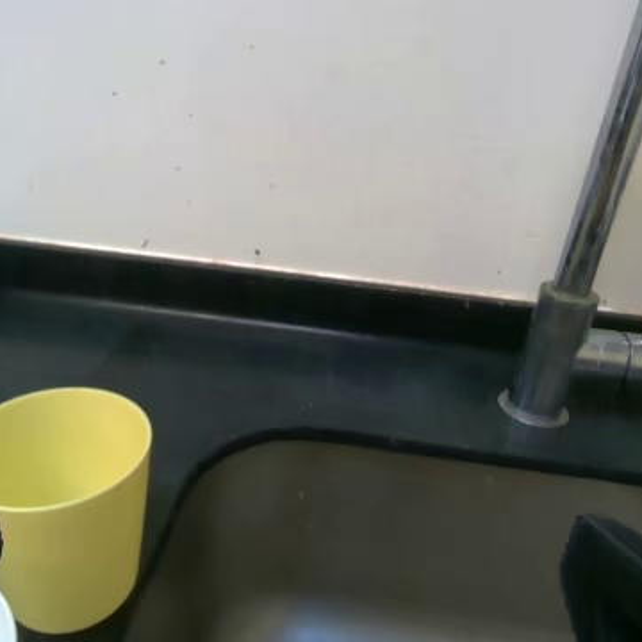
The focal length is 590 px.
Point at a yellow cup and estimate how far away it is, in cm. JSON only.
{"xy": [52, 448], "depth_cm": 27.2}
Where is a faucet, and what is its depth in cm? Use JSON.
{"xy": [571, 348], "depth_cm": 38.3}
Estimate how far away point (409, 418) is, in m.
0.41
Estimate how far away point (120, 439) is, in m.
0.27
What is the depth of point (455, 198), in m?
0.46
